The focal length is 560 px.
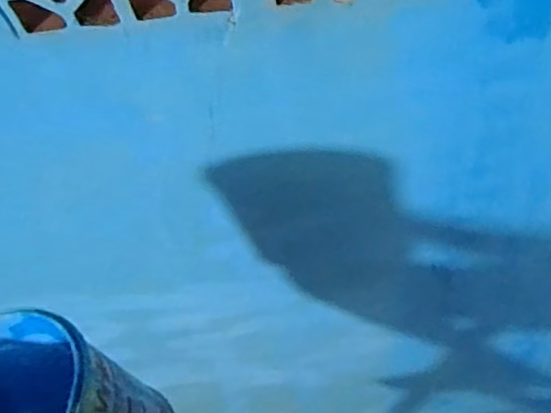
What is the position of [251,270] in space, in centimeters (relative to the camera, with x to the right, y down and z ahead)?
(-4.0, 11.9, 108.3)

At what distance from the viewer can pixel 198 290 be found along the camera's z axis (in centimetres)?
111.5

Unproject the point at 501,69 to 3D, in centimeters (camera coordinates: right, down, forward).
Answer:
(28.4, -17.3, 67.3)

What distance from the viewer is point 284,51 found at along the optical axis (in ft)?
2.183

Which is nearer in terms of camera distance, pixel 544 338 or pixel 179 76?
pixel 179 76

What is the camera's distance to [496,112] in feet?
2.398

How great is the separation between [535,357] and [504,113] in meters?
1.001

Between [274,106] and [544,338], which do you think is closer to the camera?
[274,106]

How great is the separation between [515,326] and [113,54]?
3.633 feet

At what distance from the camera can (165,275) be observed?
107.0 cm

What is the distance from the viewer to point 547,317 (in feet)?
4.209

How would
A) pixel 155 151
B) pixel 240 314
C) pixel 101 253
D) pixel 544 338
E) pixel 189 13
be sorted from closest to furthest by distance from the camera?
1. pixel 189 13
2. pixel 155 151
3. pixel 101 253
4. pixel 240 314
5. pixel 544 338

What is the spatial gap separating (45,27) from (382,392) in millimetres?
1524

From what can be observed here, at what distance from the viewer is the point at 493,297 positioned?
1.209m

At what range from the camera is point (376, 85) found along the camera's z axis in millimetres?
714

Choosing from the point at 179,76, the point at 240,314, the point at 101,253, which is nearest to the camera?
the point at 179,76

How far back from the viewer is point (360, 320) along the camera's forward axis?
1304 mm

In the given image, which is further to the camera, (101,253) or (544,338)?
(544,338)

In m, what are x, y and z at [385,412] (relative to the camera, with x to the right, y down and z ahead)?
(0.374, 0.698, 1.886)

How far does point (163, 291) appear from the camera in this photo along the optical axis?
1.102 m

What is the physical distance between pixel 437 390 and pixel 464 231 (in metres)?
0.920

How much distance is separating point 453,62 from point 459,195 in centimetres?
28.6

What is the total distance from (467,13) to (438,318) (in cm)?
85.4
